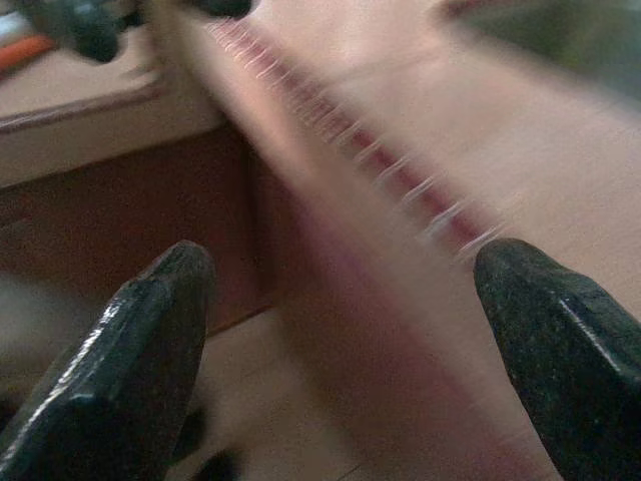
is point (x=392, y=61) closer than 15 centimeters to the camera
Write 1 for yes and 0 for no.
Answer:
0
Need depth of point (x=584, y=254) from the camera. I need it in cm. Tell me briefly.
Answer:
The camera sees point (x=584, y=254) at a depth of 16.4 centimeters.
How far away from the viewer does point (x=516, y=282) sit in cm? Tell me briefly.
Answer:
The estimated depth of point (x=516, y=282) from the camera is 8.2 centimeters.
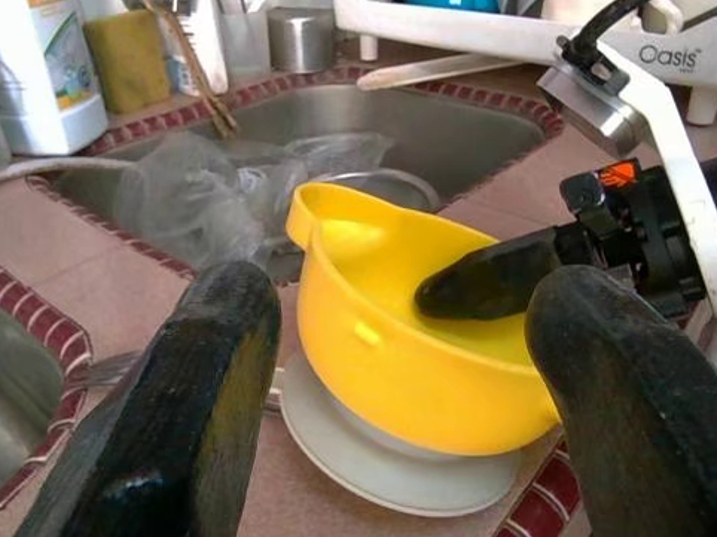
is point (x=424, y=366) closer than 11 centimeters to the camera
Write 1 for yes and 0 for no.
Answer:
0
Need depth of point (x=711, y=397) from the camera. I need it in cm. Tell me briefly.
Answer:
The camera sees point (x=711, y=397) at a depth of 6.6 centimeters.
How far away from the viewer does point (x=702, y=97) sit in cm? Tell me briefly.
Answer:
The estimated depth of point (x=702, y=97) from the camera is 50.2 centimeters.
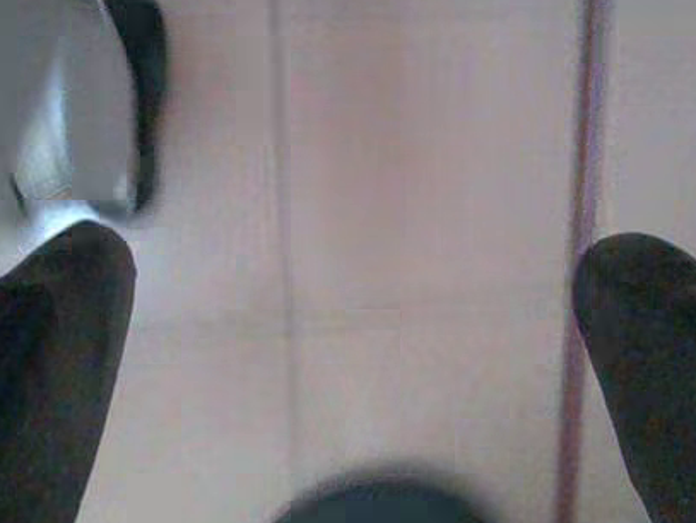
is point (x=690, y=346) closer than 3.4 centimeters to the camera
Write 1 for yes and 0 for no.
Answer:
0
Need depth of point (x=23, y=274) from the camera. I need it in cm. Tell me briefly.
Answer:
The camera sees point (x=23, y=274) at a depth of 7.7 centimeters.
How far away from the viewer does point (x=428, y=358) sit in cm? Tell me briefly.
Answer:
The estimated depth of point (x=428, y=358) from the camera is 71.1 centimeters.
